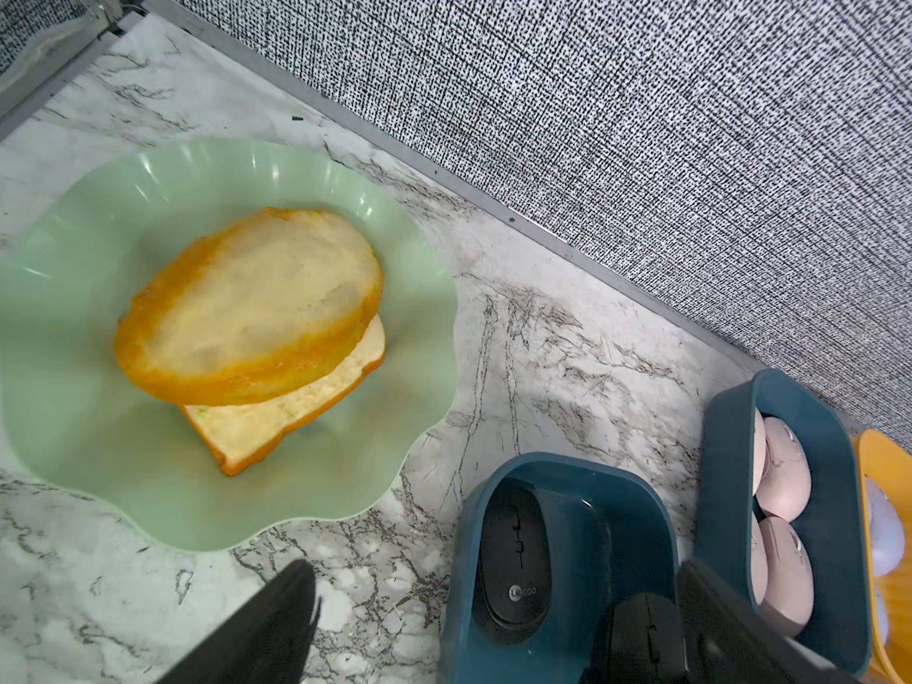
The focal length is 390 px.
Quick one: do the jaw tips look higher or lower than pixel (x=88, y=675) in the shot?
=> Higher.
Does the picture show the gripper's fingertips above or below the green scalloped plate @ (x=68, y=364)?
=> Below.
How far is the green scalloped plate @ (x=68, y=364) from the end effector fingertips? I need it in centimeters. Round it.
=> About 23 centimeters.
